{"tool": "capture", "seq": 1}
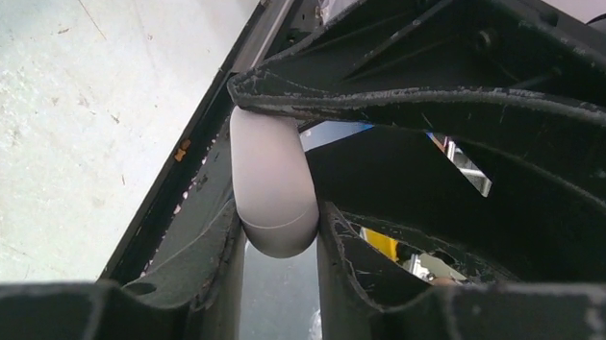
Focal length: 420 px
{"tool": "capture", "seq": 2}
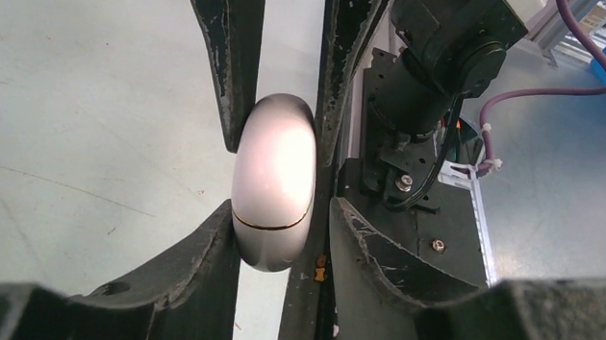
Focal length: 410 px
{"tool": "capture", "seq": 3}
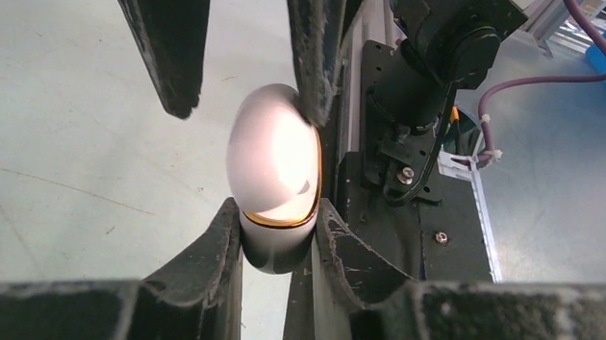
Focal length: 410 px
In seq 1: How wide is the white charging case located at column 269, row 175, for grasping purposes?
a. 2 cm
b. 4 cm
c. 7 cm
a.
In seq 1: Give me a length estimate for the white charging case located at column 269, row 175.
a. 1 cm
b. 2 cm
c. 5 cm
c.
